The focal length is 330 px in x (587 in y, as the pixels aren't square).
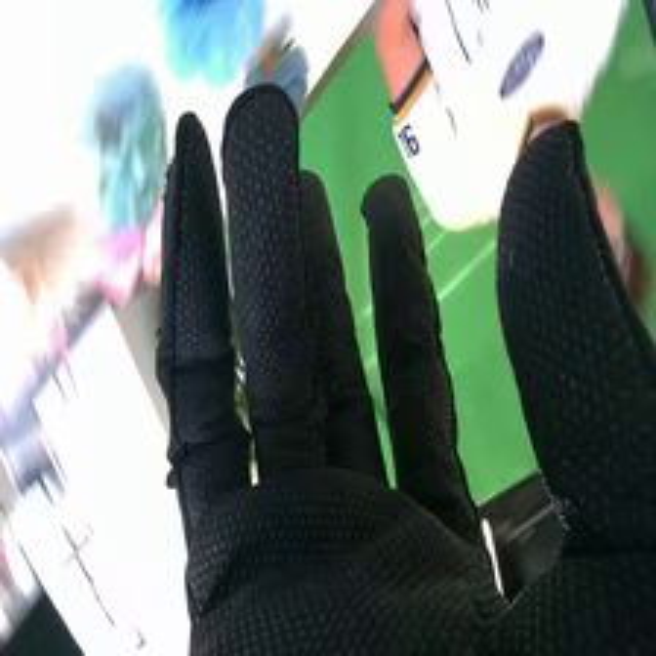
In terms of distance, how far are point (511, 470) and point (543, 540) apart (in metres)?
1.367

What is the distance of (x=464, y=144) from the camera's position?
2.495ft

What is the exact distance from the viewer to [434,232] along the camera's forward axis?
1.284 meters

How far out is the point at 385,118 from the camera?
121.5cm

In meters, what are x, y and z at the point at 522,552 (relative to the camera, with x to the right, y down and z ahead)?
(1.463, 0.974, 2.507)

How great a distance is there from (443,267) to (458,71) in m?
0.639

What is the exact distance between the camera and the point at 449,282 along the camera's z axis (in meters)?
1.310

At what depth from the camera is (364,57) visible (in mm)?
1199

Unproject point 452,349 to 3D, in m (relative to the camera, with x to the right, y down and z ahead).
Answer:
(0.505, 0.057, 1.378)

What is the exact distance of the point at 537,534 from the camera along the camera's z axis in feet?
8.020

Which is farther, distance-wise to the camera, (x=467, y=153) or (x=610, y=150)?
(x=610, y=150)

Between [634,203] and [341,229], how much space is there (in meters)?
1.048

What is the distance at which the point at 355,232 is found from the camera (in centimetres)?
130.3

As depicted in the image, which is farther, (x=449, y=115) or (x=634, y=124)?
(x=634, y=124)

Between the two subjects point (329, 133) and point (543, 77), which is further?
point (329, 133)

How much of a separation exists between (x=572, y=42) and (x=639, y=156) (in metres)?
0.725

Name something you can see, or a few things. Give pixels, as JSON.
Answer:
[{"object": "blue flower", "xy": [212, 33]}]

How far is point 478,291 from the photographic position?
1316mm
